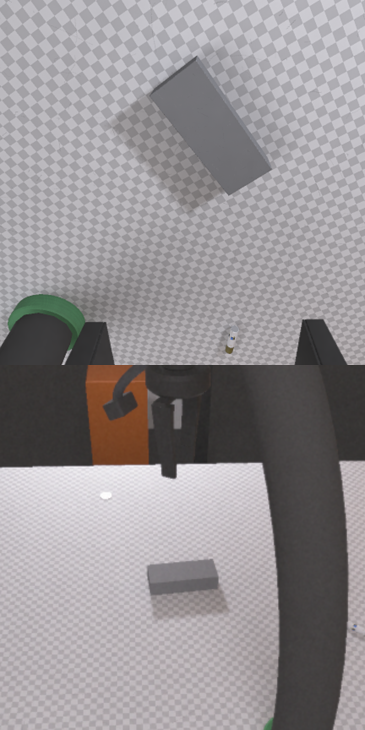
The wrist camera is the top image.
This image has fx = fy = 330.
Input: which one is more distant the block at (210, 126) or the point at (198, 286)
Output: point at (198, 286)
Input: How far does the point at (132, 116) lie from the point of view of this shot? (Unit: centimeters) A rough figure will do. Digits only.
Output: 29
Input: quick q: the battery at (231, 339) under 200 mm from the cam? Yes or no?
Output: no
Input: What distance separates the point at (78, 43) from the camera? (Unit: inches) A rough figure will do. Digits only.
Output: 11
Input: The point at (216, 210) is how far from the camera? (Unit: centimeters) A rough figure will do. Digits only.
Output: 34
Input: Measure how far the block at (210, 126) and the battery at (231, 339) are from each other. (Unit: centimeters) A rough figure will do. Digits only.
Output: 29
